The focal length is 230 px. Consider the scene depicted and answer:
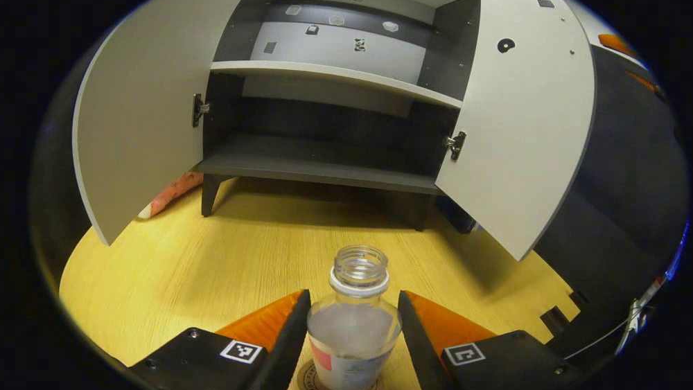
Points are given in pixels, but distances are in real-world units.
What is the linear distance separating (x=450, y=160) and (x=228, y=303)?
0.43 metres

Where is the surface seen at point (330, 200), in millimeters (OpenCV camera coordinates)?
(-36, 14, 507)

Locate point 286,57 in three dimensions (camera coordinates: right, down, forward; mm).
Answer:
(-168, -423, 479)

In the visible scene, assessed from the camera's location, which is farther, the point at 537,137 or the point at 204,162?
the point at 204,162

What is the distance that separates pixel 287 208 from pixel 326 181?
0.14 m

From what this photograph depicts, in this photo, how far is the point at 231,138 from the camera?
17.56 inches

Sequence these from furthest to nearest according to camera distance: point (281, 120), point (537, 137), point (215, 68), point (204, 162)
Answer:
1. point (281, 120)
2. point (204, 162)
3. point (215, 68)
4. point (537, 137)

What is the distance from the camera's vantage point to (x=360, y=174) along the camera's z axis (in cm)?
37.8

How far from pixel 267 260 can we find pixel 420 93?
389mm

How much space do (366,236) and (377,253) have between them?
30.5 centimetres

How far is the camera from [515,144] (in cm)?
22.4

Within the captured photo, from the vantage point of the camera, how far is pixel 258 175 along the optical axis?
0.34m

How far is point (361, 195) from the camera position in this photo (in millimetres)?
554

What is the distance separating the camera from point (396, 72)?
1.727ft

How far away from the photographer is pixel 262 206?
44.3cm

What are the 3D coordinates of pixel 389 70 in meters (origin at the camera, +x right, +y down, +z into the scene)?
(0.115, -0.398, 0.522)

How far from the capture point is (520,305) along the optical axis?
10.37 inches

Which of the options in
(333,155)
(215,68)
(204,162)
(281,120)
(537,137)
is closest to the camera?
(537,137)

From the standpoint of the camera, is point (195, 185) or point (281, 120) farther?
point (281, 120)

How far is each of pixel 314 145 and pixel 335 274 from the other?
43.3cm

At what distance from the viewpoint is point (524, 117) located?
0.20 meters

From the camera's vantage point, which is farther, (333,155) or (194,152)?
(333,155)

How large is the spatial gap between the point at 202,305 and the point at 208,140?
30.8 cm
